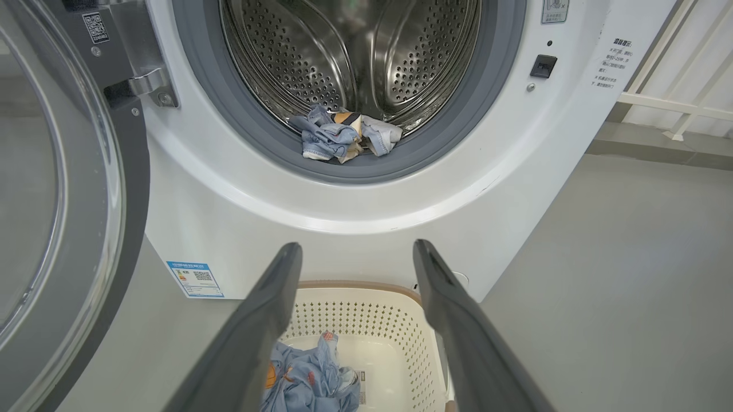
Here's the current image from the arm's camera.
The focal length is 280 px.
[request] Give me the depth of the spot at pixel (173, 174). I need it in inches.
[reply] 12.6 inches.
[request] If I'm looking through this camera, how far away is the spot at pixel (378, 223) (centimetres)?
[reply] 40.4 centimetres from the camera.
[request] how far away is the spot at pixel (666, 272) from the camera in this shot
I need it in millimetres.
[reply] The camera is 674 millimetres from the spot at pixel (666, 272).
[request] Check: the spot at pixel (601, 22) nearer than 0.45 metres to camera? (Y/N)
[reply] Y
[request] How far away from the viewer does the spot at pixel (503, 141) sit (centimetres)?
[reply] 32.8 centimetres, roughly.
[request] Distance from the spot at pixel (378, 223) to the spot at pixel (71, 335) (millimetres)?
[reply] About 323 millimetres apart.
